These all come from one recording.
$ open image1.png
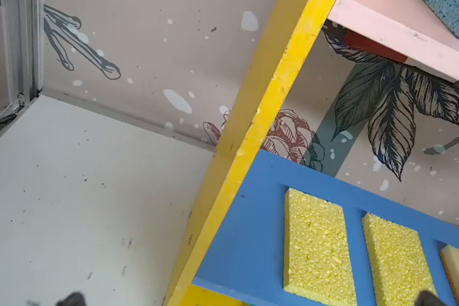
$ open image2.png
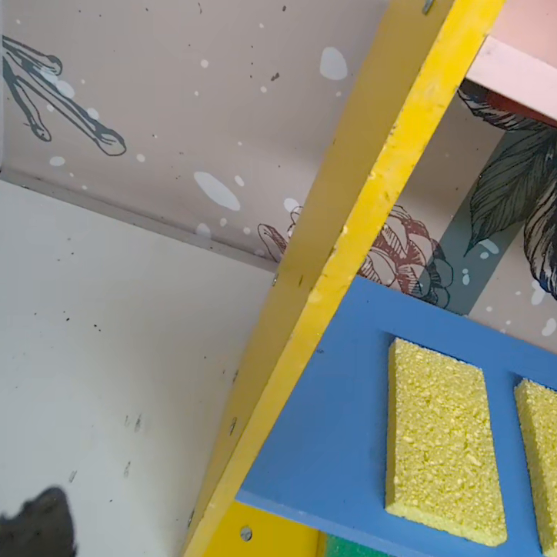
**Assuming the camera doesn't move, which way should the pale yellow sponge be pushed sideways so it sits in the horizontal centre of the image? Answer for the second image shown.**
left

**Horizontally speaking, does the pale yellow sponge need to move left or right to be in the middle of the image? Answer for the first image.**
left

